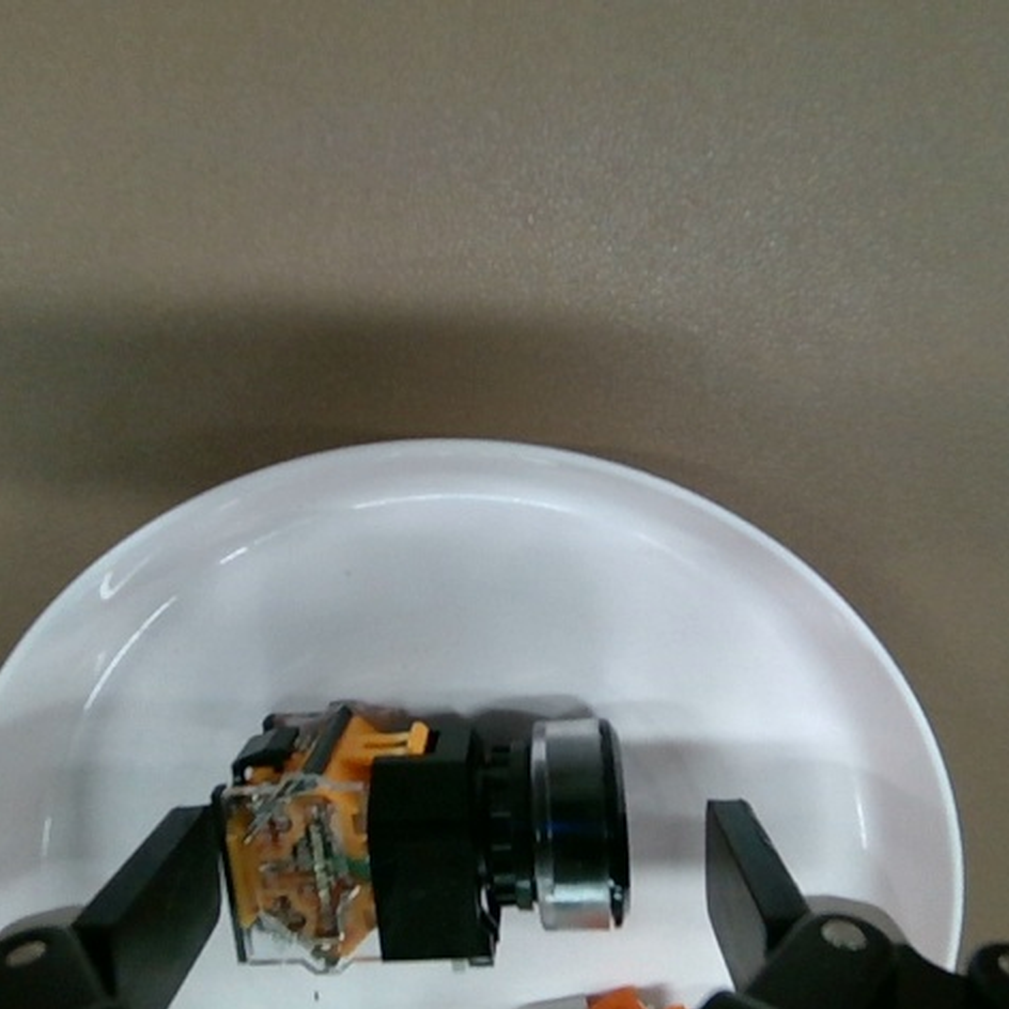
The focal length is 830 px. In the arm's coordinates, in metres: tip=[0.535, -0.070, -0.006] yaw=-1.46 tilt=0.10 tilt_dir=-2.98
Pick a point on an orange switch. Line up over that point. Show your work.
Orange switch: pixel (402, 834)
Spot straight below the gripper: (461, 817)
Error right in the picture ≈ -0.008 m
Error up in the picture ≈ 0.015 m (measured in the arm's xy plane; from this camera angle, the point appears below the landing spot)
Picture right, in the arm's axes = (cos(yaw), sin(yaw)) = (cos(-1.46), sin(-1.46)) = (0.111, -0.994)
Picture up, in the arm's axes = (-sin(yaw), cos(yaw)) = (0.994, 0.111)
Move = error right · picture right + error up · picture up = -0.008 · (0.111, -0.994) + 0.015 · (0.994, 0.111) = (0.014, 0.010) m
Target = tip + move = (0.535, -0.070) + (0.014, 0.010) = (0.549, -0.060) m
Distance to move = √(0.014² + 0.010²) = 0.017 m
Lined up to begin with (within 0.02 m)? 0.017 < 0.02, so yes
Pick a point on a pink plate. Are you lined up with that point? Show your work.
Pink plate: pixel (445, 556)
Spot straight below the gripper: (461, 817)
Error right in the picture ≈ -0.002 m
Error up in the picture ≈ 0.055 m
Picture right, in the arm's axes = (cos(yaw), sin(yaw)) = (cos(-1.46), sin(-1.46)) = (0.111, -0.994)
Picture up, in the arm's axes = (-sin(yaw), cos(yaw)) = (0.994, 0.111)
Move = error right · picture right + error up · picture up = -0.002 · (0.111, -0.994) + 0.055 · (0.994, 0.111) = (0.054, 0.008) m
Target = tip + move = (0.535, -0.070) + (0.054, 0.008) = (0.589, -0.062) m
Distance to move = √(0.054² + 0.008²) = 0.055 m
Lined up (within 0.02 m)? 0.055 ≥ 0.02, so no
